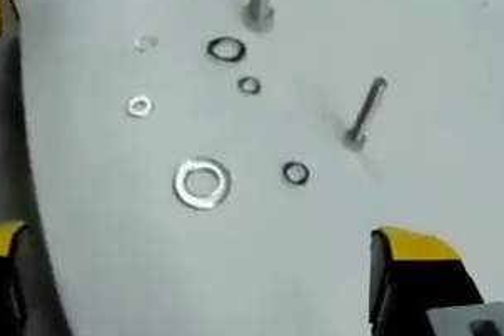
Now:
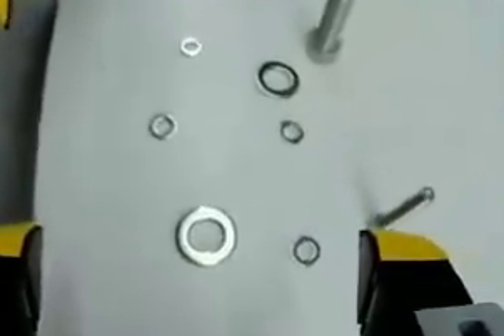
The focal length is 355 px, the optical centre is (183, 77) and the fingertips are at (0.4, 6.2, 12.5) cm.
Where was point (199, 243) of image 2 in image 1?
[196, 190]
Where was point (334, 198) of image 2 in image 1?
[304, 126]
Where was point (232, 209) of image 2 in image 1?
[220, 157]
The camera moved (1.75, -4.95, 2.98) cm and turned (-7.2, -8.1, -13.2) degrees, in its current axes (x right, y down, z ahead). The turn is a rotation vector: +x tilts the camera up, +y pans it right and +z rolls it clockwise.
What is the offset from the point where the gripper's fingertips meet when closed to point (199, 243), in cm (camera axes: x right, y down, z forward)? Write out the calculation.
In image 1: (196, 190)
Lens distortion: too large to triangulate
Depth ≈ 19.1 cm
Right of the camera ≈ 0.9 cm
Down from the camera ≈ 9.7 cm
From the fingertips = (right, down, depth) − fingertips = (0.9, 9.7, 19.1) − (0.4, 6.2, 12.5) = (0.5, 3.5, 6.6) cm
Would closing now pinch that exact spot? no
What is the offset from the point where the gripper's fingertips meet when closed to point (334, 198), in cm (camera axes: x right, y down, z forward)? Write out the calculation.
In image 1: (304, 126)
Lens distortion: too large to triangulate
Depth ≈ 20.8 cm
Right of the camera ≈ 9.9 cm
Down from the camera ≈ 7.9 cm
From the fingertips = (right, down, depth) − fingertips = (9.9, 7.9, 20.8) − (0.4, 6.2, 12.5) = (9.5, 1.7, 8.3) cm
Would closing now pinch that exact spot? no
